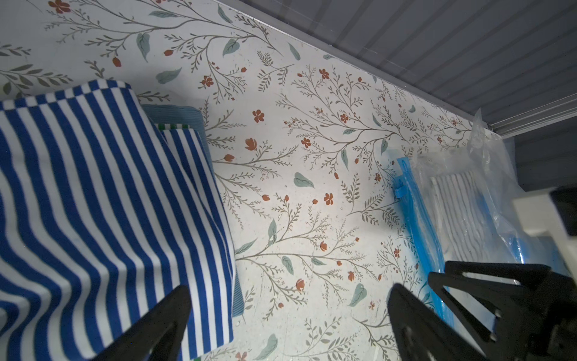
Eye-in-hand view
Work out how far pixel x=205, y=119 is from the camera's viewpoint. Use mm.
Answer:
234 millimeters
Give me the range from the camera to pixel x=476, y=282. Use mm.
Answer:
174 millimeters
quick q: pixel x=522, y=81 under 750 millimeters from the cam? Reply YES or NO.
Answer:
YES
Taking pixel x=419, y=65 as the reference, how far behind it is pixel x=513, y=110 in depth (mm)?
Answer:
122 millimeters
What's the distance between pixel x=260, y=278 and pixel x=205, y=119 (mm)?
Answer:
179 millimeters
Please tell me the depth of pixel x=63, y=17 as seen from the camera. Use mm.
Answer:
197 millimeters
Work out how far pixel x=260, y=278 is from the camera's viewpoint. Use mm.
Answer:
222 millimeters
